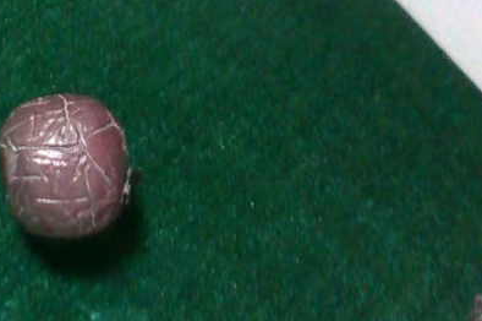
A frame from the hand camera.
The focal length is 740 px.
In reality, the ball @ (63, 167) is 49 mm wide.
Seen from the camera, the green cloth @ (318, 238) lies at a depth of 356 mm.
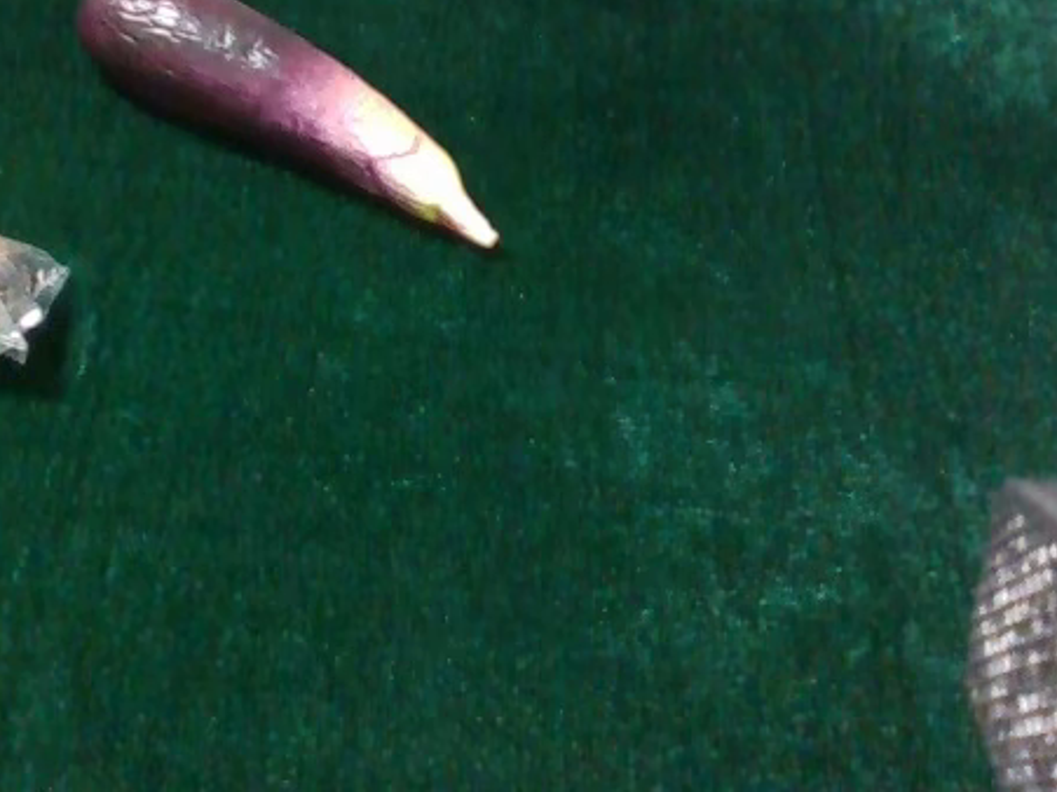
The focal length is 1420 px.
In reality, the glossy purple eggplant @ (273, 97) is 41 mm wide.
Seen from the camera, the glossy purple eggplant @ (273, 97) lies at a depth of 495 mm.
